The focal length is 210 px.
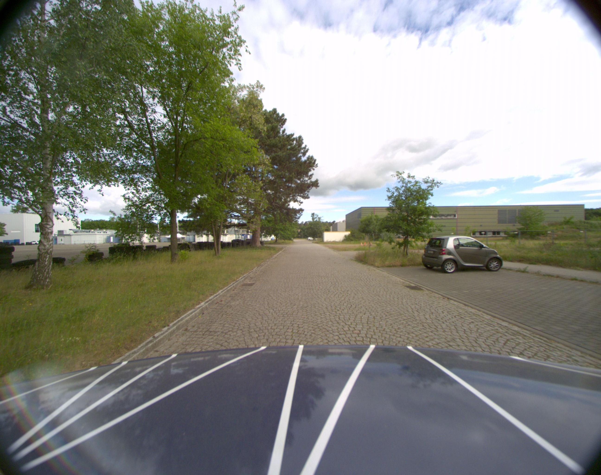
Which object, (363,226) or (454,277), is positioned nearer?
(454,277)

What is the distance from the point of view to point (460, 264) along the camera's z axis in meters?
8.76

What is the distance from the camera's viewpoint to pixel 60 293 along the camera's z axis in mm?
5456

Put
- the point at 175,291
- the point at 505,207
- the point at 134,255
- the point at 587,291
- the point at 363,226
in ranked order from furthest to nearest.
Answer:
the point at 505,207 > the point at 363,226 > the point at 134,255 > the point at 587,291 > the point at 175,291

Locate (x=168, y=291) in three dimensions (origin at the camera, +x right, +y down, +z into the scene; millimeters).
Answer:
(-3464, 1351, 5490)

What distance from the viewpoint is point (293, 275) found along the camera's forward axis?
30.8 feet

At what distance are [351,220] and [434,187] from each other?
221 ft

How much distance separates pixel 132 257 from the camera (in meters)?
11.5

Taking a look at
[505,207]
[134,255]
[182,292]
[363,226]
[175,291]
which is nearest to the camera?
[175,291]

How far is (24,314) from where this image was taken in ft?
13.5

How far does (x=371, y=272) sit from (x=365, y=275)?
104cm

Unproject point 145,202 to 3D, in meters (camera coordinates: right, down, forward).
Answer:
(-8.09, -1.93, 10.97)

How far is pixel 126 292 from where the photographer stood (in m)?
5.41

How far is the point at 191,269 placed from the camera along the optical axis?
28.4 ft

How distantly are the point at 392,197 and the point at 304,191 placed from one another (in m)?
14.2

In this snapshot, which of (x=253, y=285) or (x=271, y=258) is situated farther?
(x=271, y=258)

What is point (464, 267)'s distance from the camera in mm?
8793

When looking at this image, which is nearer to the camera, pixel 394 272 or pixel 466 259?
pixel 466 259

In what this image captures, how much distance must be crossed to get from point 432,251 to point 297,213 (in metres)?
20.9

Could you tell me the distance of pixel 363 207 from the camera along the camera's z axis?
63.9 m

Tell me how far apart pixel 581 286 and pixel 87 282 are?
1525cm

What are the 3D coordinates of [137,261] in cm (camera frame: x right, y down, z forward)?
(-843, 113, 1084)

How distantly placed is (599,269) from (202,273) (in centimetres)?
1492
